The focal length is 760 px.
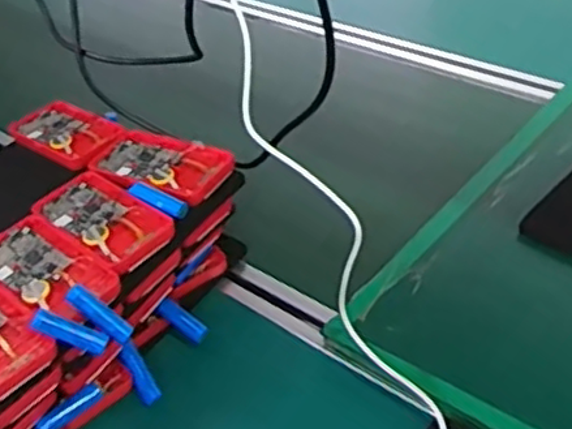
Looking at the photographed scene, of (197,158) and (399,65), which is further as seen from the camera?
(399,65)

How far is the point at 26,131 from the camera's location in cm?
73.4

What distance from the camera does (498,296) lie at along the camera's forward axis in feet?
2.101

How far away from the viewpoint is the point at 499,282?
0.649 metres

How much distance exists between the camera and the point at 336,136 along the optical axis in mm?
935

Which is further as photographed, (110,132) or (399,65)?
(399,65)

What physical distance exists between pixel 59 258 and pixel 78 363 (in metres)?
0.078

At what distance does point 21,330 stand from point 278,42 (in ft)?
2.179

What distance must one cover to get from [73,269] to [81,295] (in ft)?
0.173

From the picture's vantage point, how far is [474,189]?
28.54 inches

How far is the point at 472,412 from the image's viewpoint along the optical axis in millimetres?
546

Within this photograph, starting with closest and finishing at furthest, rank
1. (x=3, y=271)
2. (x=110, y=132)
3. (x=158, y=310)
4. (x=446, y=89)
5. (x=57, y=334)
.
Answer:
(x=57, y=334)
(x=3, y=271)
(x=158, y=310)
(x=110, y=132)
(x=446, y=89)

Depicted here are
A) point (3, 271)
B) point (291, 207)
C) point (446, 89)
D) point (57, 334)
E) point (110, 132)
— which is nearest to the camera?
point (57, 334)

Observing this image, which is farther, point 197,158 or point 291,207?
point 291,207

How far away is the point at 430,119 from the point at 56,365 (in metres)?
0.552

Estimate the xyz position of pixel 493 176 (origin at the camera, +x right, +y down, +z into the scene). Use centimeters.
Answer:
(19.9, -3.7, 74.2)

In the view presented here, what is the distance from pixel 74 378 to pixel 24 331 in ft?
0.193

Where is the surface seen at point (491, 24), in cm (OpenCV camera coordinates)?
(36.8, -34.0, 136.3)

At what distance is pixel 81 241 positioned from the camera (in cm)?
57.5

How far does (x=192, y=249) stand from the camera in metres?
0.619

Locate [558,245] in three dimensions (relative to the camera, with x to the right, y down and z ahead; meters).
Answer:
(0.236, 0.027, 0.673)

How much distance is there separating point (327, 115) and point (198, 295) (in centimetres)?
34.6

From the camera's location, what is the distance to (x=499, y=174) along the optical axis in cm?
74.4
